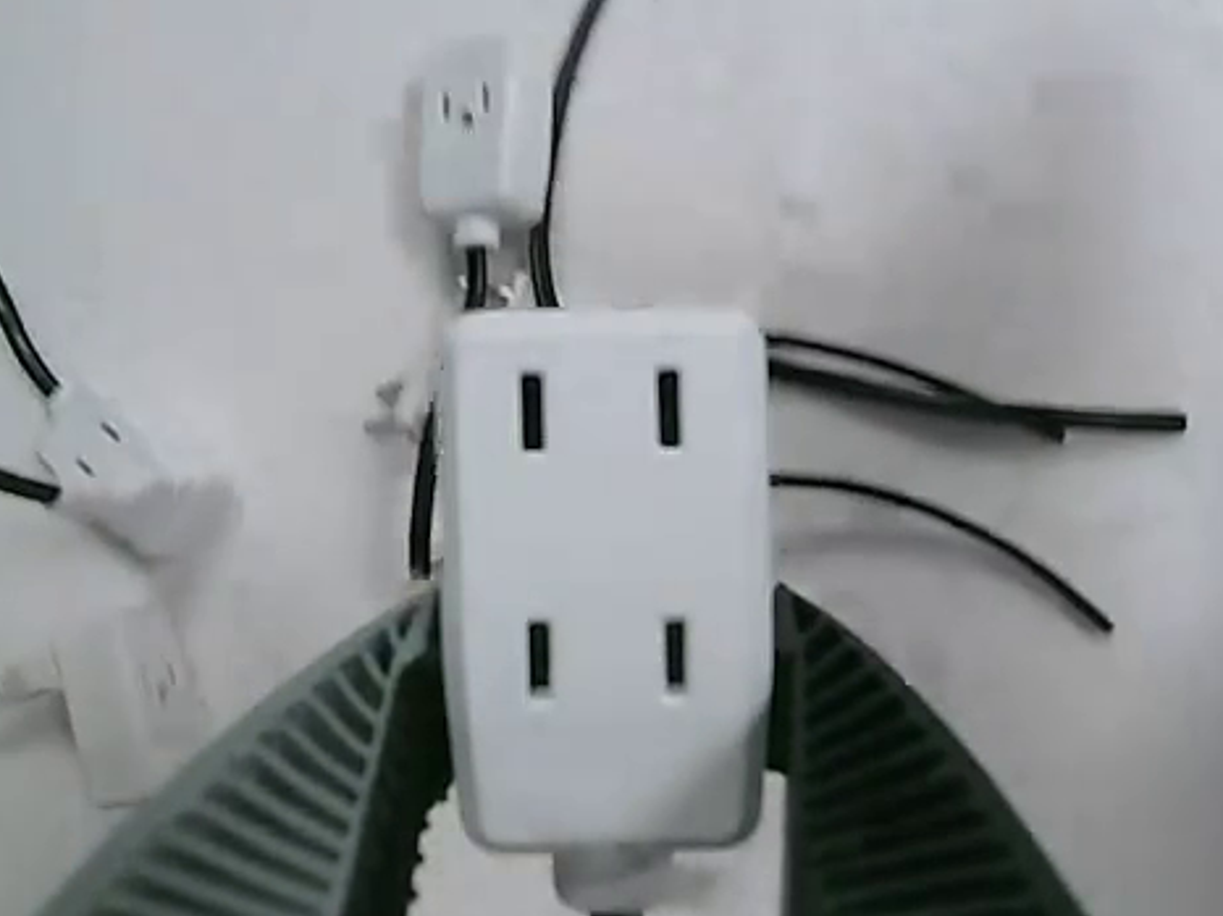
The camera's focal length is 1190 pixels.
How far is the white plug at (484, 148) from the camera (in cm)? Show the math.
Actual size ≈ 5.0 cm
Edges: (484, 38), (484, 245)
Size in pixels = 245 - 38 = 207 px
Distance from the camera = focal length × actual size / size in pixels = 1190 × 5.0 / 207 = 28.7 cm
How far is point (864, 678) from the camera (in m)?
0.108
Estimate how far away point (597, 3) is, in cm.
29.4
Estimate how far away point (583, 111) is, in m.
0.297
